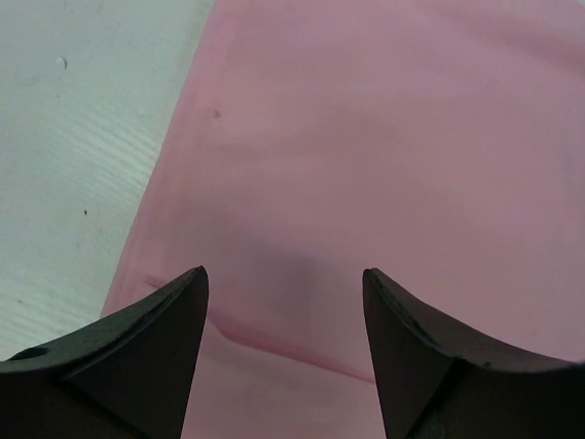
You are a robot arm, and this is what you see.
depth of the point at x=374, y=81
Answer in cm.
21.8 cm

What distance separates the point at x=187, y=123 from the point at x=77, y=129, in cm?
5.0 cm

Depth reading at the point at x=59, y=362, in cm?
6.5 cm

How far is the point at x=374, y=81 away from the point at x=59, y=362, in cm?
20.0 cm

